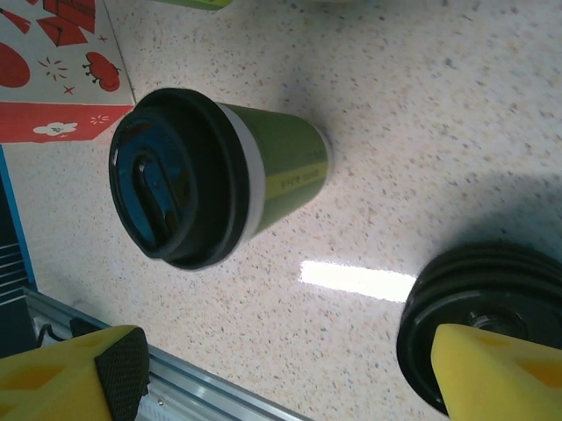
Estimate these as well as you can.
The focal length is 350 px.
### teleop check: sideways distance from claw to the black lid at [180, 184], in inches?
left by 1.8

### Robot, how far up or down in your own frame do you need to shift to line up with the black lid at [180, 184], in inches?
up by 0.7

### Homework: in the wrist camera image, how far above or below the gripper axis is the cup at [205, 171], in inches?
up by 1.0

### Looking at the image, is the cup at [205, 171] situated on the gripper's left or right?
left

